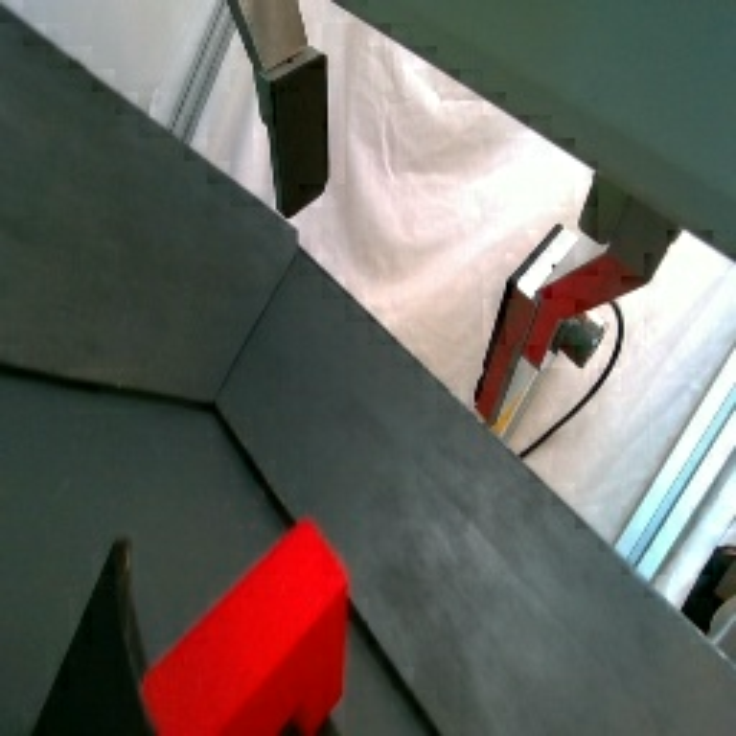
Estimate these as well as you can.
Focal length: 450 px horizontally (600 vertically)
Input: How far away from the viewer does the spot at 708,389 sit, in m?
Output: about 0.440 m
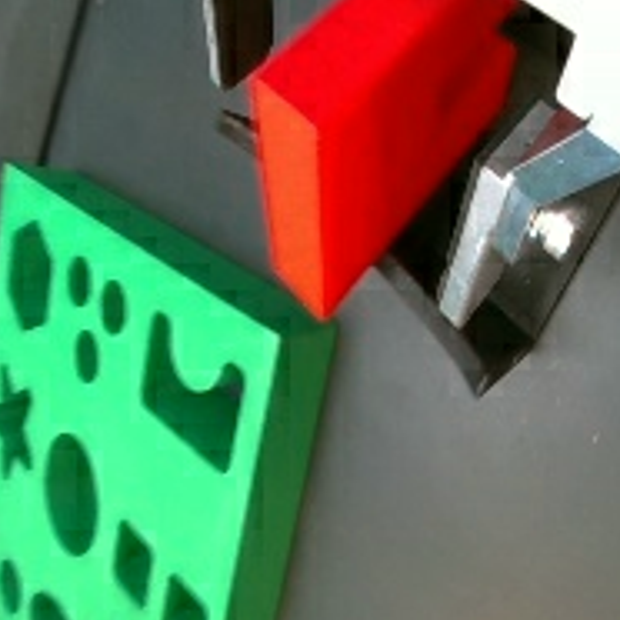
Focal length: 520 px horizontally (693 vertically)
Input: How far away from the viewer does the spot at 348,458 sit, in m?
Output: about 0.259 m
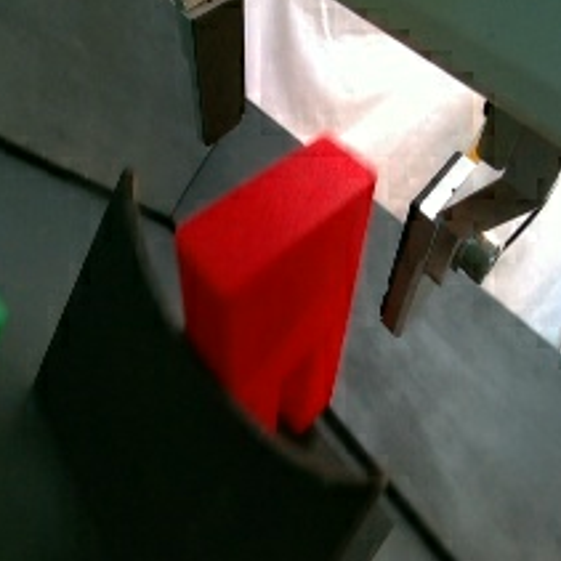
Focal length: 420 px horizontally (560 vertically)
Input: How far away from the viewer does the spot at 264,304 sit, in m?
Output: about 0.118 m
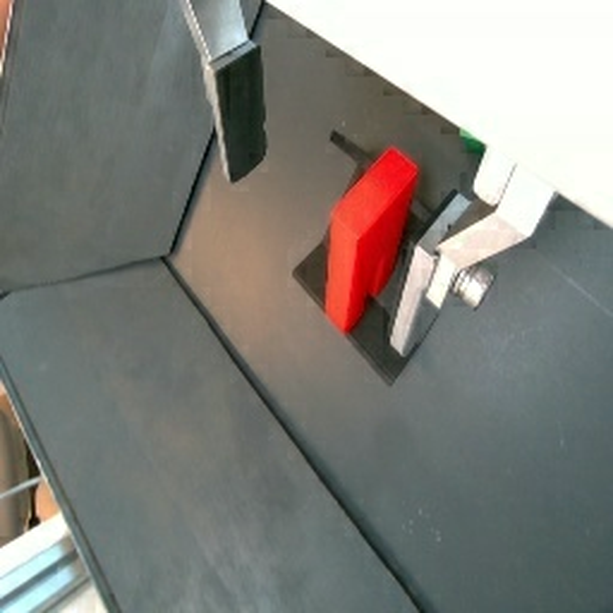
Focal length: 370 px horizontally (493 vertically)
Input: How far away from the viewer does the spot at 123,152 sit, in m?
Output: about 0.427 m
